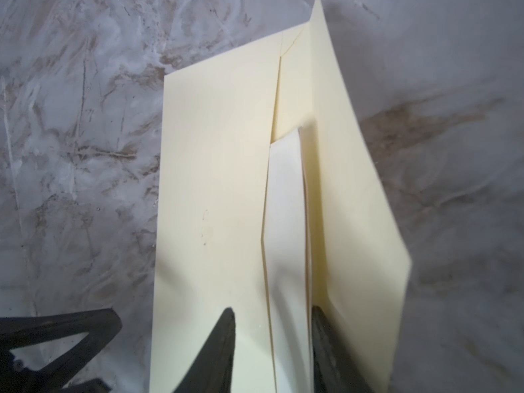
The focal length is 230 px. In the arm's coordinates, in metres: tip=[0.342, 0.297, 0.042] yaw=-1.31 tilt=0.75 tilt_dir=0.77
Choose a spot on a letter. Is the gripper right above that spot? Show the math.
Letter: at (285, 200)
Where the gripper would land: (283, 306)
Gap right in the image ≈ 0.003 m
Gap up in the image ≈ 0.049 m
Image right, in the arm's axes = (cos(yaw), sin(yaw)) = (cos(-1.31), sin(-1.31)) = (0.258, -0.966)
Image up, in the arm's axes = (-sin(yaw), cos(yaw)) = (0.966, 0.258)
Move = gap right × image right + gap up × image up = 0.003 × (0.258, -0.966) + 0.049 × (0.966, 0.258) = (0.048, 0.010) m
New position = tip + move = (0.342, 0.297) + (0.048, 0.010) = (0.390, 0.307) m
Distance to move = √(0.048² + 0.010²) = 0.049 m
Lined up (within 0.02 m)? 0.049 ≥ 0.02, so no
